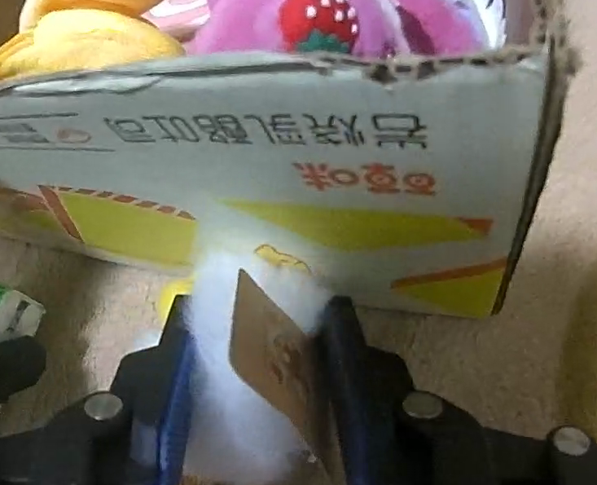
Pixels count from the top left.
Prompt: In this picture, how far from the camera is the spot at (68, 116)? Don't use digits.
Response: Eight centimetres.

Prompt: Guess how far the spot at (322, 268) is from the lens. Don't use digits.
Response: Thirteen centimetres.

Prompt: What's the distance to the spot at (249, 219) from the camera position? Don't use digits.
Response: Eleven centimetres.

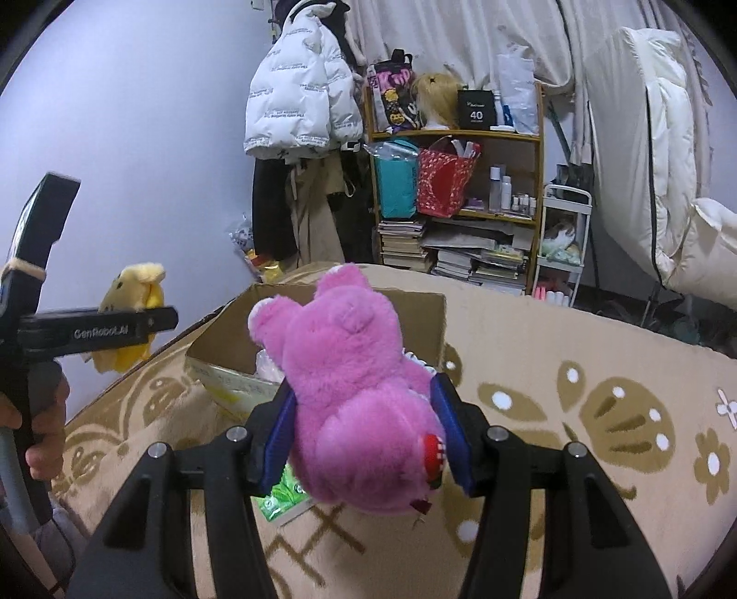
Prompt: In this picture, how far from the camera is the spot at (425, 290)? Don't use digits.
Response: Fifty-four centimetres.

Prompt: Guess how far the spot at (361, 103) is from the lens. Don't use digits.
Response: Ninety-three centimetres.

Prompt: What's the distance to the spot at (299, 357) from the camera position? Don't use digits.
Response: Eleven centimetres.

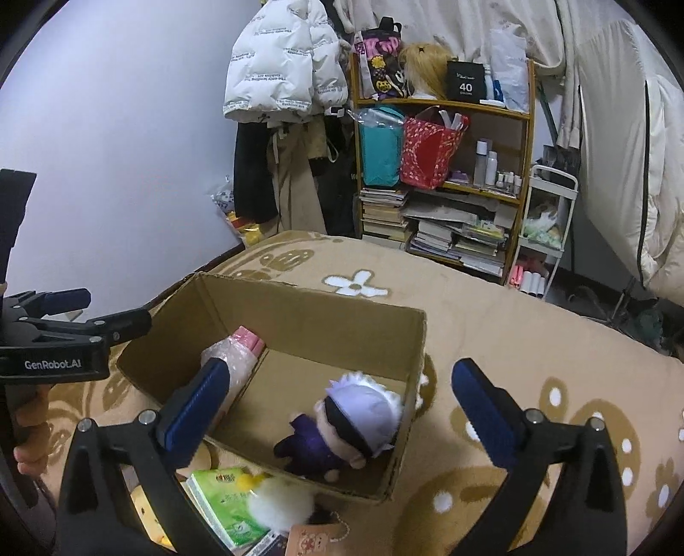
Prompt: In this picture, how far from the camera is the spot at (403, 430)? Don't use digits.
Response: Fourteen centimetres.

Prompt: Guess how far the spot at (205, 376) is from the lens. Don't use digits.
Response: Eight centimetres.

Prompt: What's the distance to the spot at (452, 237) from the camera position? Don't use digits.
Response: One hundred three centimetres.

